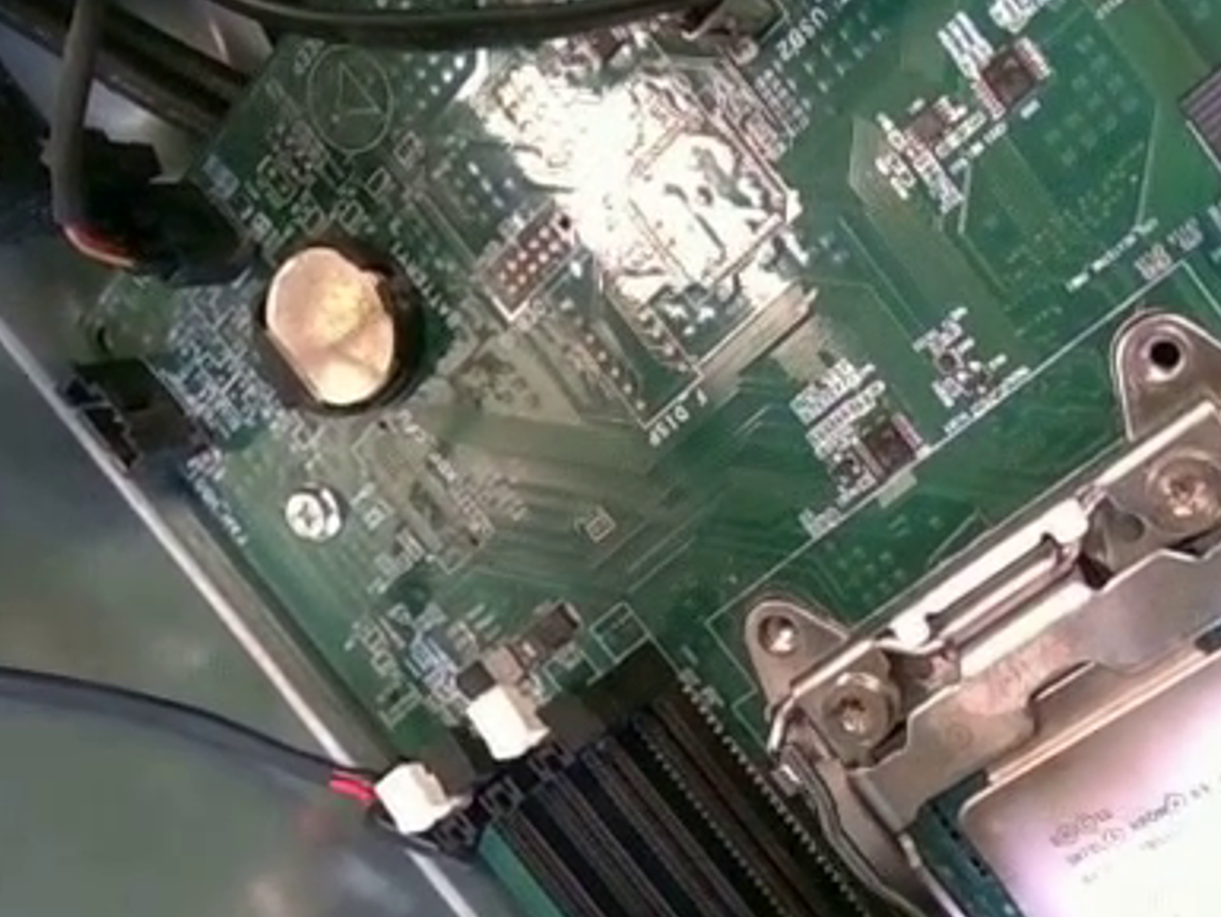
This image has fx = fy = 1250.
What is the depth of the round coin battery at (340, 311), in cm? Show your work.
Actual size ~ 2.1 cm
Endpoints: (340, 242), (340, 410)
Size in pixels = 410 - 242 = 168 px
Depth = focal length * actual size / size in pixels = 1250 * 2.1 / 168 = 15.6 cm
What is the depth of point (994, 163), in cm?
13.3
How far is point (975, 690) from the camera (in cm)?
14.5
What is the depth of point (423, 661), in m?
0.180
